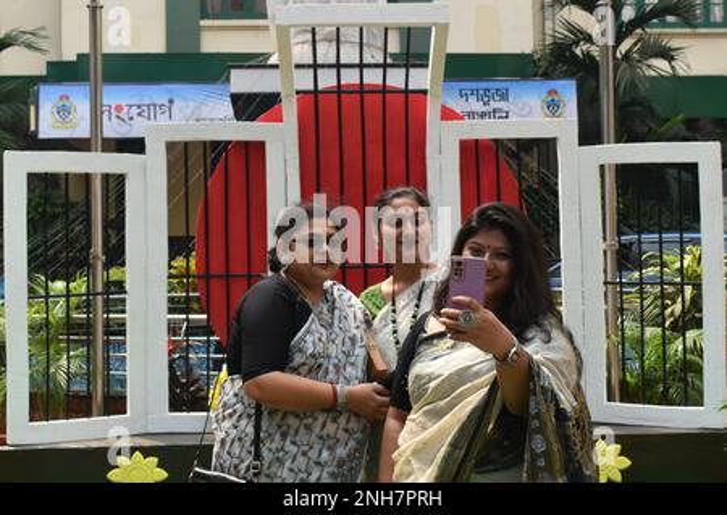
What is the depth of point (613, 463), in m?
4.605
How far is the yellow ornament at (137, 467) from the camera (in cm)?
455.9
